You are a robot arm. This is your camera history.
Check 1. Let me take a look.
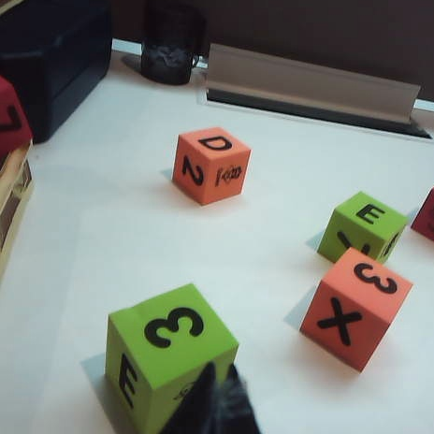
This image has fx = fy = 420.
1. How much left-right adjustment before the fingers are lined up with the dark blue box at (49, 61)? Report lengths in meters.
left by 0.188
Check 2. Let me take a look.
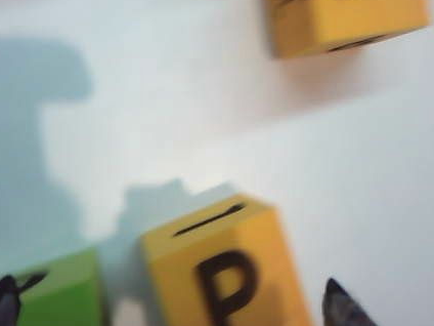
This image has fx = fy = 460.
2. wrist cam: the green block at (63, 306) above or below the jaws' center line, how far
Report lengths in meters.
down by 0.053
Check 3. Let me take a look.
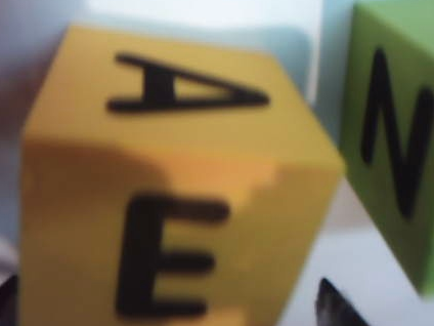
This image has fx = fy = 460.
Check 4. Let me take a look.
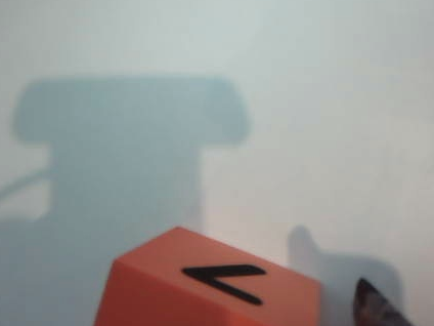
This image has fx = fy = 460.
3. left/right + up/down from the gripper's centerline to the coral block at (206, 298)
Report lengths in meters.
right by 0.007, down by 0.009
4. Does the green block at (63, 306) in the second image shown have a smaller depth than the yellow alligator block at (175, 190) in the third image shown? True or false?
False
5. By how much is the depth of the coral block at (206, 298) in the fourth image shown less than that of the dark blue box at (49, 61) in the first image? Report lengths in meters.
0.284
